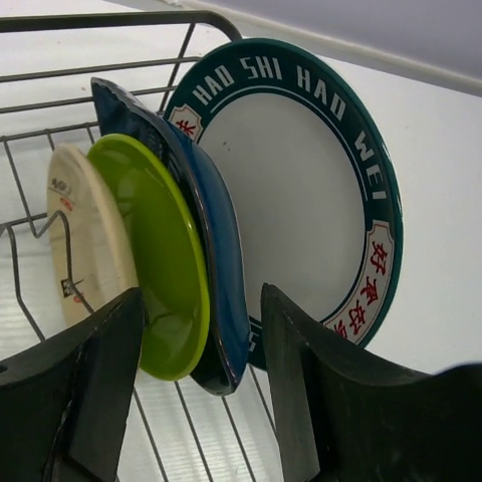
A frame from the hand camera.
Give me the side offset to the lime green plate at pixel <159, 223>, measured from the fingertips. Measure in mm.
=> 22 mm left
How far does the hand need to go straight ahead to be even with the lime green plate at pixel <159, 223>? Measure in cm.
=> 5.2 cm
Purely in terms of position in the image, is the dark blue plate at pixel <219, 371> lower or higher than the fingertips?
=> lower
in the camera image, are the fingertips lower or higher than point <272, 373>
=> higher
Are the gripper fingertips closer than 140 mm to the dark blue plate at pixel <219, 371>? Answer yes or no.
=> yes
